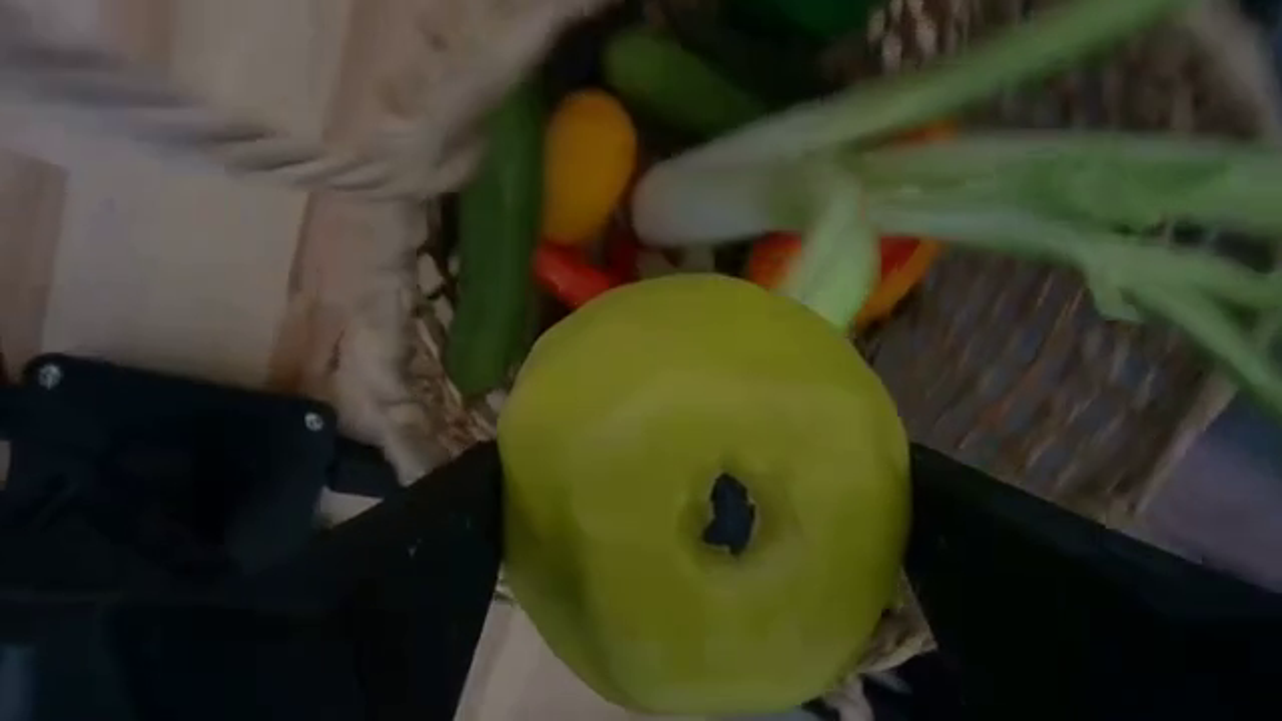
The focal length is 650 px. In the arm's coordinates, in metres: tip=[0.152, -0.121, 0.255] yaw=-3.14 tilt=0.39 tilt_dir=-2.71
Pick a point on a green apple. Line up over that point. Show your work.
Green apple: pixel (702, 491)
Going straight down, the gripper lands at: (705, 479)
Gap right in the image: about -0.010 m
Gap up in the image: about 0.007 m
Image right, in the arm's axes = (cos(yaw), sin(yaw)) = (cos(-3.14), sin(-3.14)) = (-1.000, -0.002)
Image up, in the arm's axes = (-sin(yaw), cos(yaw)) = (0.002, -1.000)
Move = gap right * image right + gap up * image up = -0.010 * (-1.000, -0.002) + 0.007 * (0.002, -1.000) = (0.010, -0.007) m
Target = tip + move = (0.152, -0.121) + (0.010, -0.007) = (0.162, -0.128) m
Distance to move = sqrt(0.010^2 + (-0.007)^2) = 0.012 m
Already lined up (within 0.02 m)? 0.012 < 0.02, so yes
